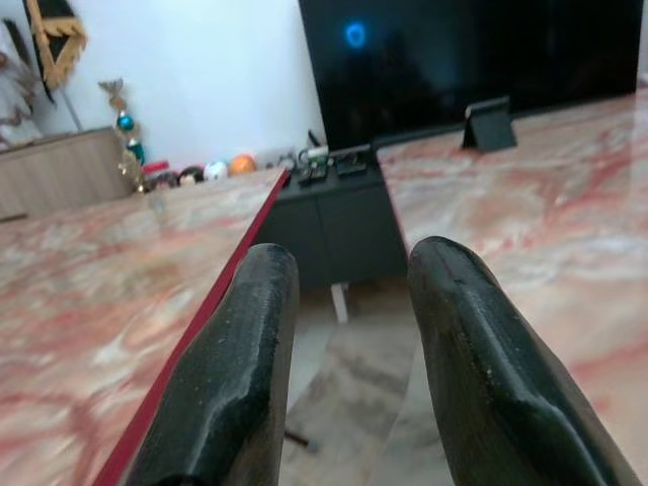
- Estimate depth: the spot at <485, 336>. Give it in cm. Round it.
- 6 centimeters
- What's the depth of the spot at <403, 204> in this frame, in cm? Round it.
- 53 centimeters
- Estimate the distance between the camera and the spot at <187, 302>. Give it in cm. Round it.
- 40 centimeters
